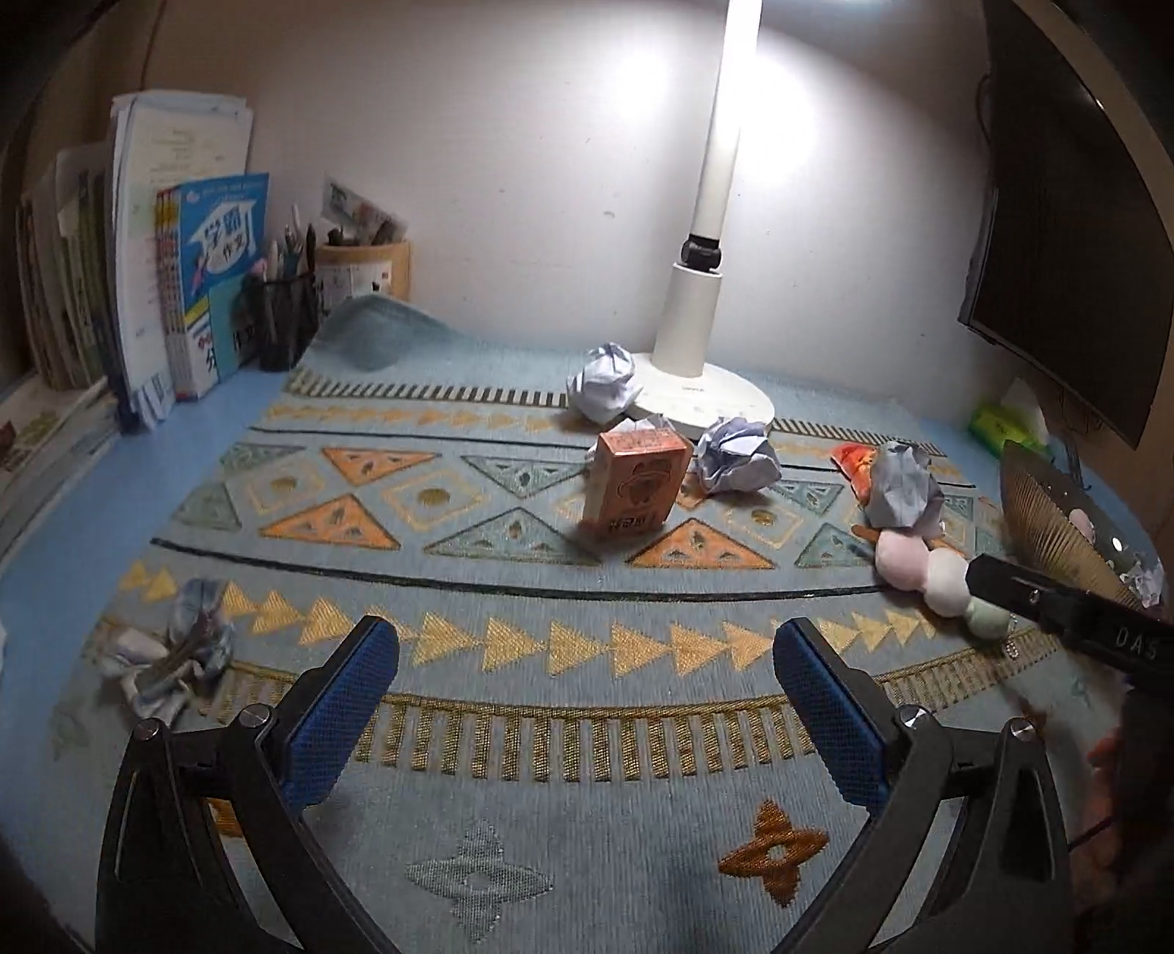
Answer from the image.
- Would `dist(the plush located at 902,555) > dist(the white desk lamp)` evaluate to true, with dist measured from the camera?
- No.
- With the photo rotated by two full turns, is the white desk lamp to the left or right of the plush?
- Left.
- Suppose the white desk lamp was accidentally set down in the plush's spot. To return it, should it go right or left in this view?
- Left.
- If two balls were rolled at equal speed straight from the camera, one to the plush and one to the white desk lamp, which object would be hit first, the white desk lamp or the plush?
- The plush.
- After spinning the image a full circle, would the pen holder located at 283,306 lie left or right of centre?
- Left.
